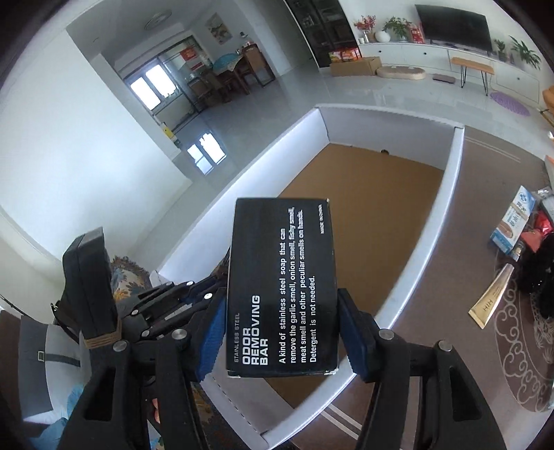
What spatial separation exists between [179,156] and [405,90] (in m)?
3.122

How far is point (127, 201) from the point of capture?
1.468 m

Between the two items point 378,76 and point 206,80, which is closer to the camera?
point 378,76

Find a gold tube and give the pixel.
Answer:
[491, 297]

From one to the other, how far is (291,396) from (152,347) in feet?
0.721

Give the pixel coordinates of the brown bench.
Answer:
(472, 65)

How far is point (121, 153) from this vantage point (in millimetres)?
1246

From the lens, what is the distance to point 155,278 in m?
0.297

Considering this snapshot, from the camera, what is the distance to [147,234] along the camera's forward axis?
1747mm

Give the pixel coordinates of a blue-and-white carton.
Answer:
(512,225)

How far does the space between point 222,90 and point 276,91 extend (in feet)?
4.619

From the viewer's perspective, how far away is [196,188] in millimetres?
1966

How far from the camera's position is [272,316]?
3.93 inches

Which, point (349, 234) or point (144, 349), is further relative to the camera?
point (349, 234)

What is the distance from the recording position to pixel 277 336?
0.315 feet

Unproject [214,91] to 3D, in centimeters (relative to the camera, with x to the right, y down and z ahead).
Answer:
(-138.0, -307.7, 354.9)

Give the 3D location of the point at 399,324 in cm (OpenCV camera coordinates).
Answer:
(14.3, 10.4, 21.3)

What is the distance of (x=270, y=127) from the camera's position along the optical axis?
2.055 meters

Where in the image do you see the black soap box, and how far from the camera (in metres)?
[281, 287], 0.105 metres

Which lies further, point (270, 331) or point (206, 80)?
point (206, 80)

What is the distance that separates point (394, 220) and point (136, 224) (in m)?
1.993
